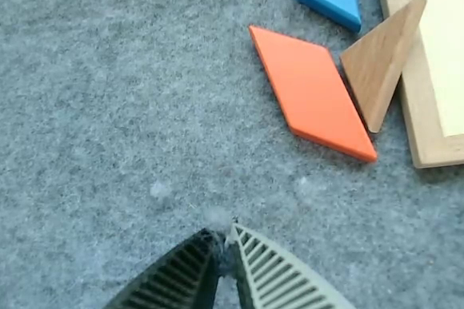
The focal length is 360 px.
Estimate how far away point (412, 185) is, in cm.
13.8
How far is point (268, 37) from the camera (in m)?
0.15
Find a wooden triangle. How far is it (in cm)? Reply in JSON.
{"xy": [382, 61], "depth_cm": 13.5}
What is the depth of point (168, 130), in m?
0.16
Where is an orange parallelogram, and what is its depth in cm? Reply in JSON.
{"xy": [310, 93], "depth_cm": 14.3}
